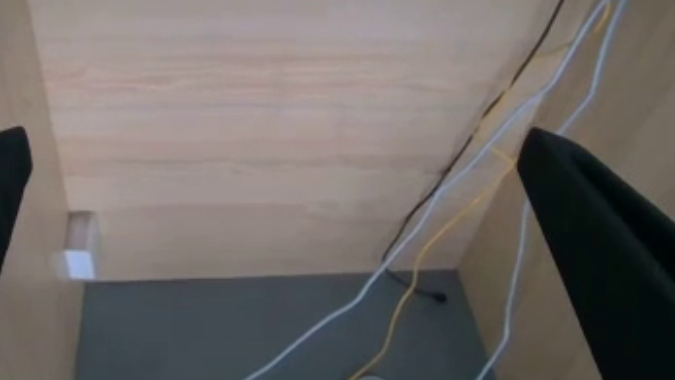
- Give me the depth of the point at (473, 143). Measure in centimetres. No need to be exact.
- 108 cm.
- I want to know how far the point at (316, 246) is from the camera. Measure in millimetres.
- 1218 mm.
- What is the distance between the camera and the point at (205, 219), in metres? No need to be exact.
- 1.10 m.
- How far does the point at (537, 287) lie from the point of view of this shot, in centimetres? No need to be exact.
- 109 cm.
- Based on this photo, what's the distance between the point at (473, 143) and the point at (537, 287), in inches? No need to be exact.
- 10 in.
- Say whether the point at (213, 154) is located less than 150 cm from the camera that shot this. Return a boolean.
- True
